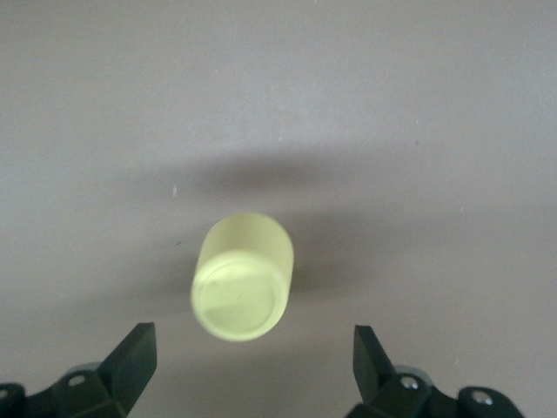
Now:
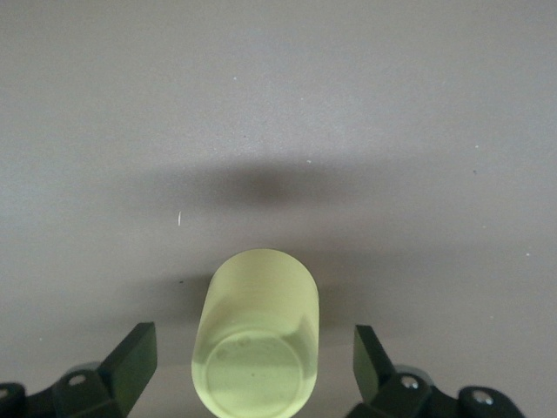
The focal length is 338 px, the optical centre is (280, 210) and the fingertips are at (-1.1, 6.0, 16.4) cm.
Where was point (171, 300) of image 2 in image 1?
[169, 262]
